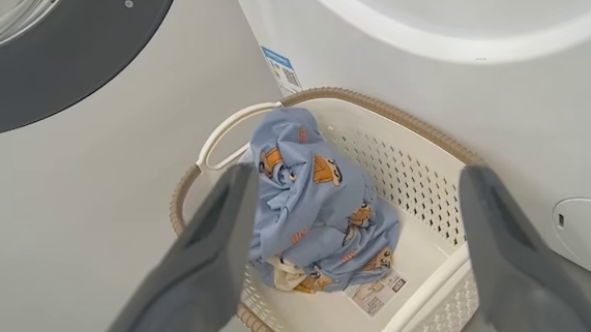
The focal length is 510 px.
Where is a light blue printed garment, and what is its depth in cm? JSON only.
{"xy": [326, 222], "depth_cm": 47.5}
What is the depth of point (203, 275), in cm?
6.9
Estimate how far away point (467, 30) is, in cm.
38.0
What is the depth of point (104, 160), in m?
0.77
